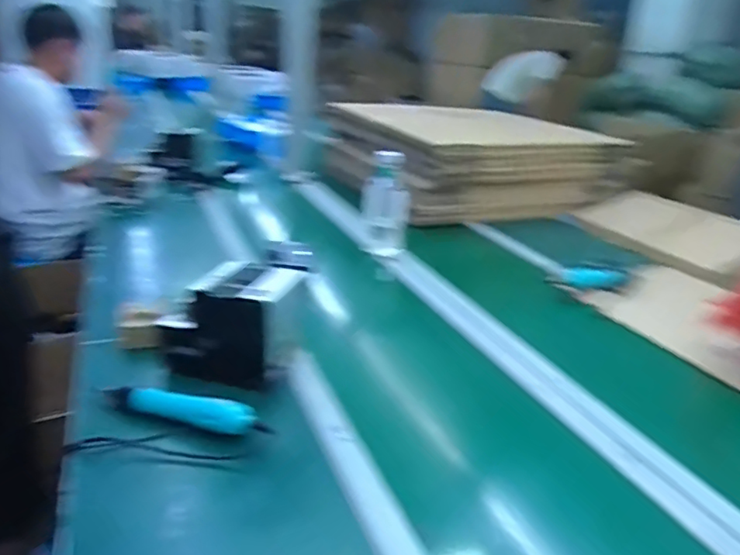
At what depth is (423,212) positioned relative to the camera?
1.541 metres

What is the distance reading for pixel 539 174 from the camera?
5.434 feet

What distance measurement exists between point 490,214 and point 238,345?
101.9 centimetres

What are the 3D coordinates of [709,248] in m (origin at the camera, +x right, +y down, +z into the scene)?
(0.880, -0.075, 1.491)

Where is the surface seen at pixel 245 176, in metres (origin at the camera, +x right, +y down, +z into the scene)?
(-0.459, -0.373, 2.120)

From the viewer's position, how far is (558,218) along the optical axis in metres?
1.772

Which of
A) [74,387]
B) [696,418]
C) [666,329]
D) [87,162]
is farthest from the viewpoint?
[87,162]

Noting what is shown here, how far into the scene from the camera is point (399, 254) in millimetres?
1403

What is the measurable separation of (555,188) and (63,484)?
1.465m

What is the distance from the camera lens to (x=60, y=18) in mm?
1725

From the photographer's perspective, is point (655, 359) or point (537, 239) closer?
point (655, 359)

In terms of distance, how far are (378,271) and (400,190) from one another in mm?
213

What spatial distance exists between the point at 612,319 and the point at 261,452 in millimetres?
796

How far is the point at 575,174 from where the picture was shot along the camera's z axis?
5.587 ft

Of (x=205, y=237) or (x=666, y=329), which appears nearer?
(x=666, y=329)

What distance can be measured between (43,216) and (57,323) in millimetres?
365

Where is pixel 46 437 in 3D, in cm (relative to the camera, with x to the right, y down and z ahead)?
(-68.9, 34.2, 122.7)

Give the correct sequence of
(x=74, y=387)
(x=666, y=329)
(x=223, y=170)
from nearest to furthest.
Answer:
(x=74, y=387), (x=666, y=329), (x=223, y=170)

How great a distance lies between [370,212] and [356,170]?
25.28 inches

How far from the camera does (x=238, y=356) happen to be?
842mm

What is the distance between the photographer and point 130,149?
2073mm

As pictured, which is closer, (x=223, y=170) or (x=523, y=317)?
(x=523, y=317)

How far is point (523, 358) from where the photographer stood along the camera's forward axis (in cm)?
110.5
